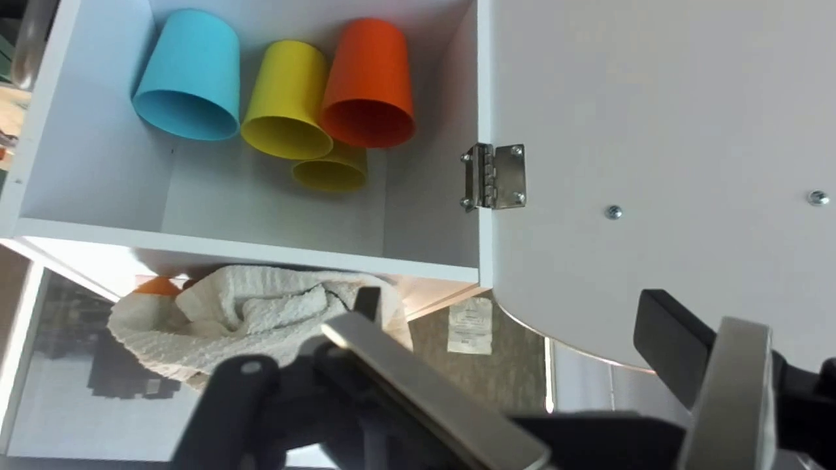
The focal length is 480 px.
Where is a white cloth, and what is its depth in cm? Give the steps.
Location: (253, 309)
Edges: (124, 344), (398, 293)
Apparent span = √((398 - 124)² + (344 - 293)²) = 279 px
Physical span ≈ 14.7 cm
Distance from the camera = focal length × physical span / apparent span = 480 × 14.7 / 279 = 25.3 cm
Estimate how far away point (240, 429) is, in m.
0.084
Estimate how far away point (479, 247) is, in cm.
29.5
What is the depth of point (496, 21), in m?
0.356
